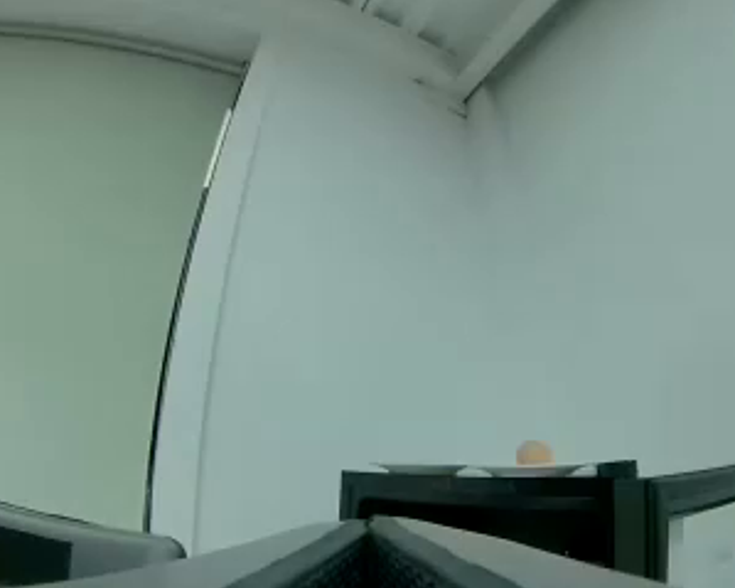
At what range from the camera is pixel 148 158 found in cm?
125.4

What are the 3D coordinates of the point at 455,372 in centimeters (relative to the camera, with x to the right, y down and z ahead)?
(27.8, 24.5, 112.8)

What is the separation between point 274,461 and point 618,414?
0.904m

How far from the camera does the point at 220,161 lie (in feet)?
3.530

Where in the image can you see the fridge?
(500, 508)

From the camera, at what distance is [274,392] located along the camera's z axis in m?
0.884

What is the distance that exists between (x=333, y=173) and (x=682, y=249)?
1.058 m

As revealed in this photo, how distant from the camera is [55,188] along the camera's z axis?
107.0 centimetres

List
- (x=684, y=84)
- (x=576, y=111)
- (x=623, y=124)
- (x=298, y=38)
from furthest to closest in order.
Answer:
(x=298, y=38)
(x=576, y=111)
(x=623, y=124)
(x=684, y=84)

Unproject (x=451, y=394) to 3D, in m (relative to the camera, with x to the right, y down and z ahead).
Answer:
(0.256, 0.306, 1.090)

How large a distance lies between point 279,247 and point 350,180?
0.377m

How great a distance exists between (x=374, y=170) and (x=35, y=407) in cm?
131.5

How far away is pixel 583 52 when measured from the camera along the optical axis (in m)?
1.175

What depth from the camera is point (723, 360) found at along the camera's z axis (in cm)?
63.5

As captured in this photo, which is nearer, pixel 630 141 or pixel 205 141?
pixel 630 141

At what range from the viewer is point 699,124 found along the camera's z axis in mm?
765

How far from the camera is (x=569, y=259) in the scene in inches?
43.78

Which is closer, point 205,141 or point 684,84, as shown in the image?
point 684,84
